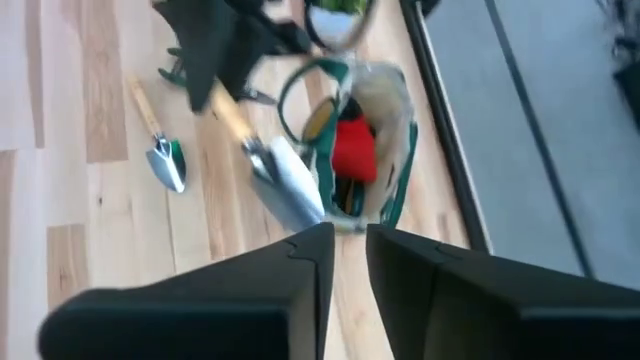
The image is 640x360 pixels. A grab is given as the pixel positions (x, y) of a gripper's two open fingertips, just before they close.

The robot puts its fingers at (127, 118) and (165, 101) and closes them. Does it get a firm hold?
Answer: Yes

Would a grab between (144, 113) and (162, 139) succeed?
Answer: No

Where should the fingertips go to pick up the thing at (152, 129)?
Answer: [[141, 134], [169, 125]]

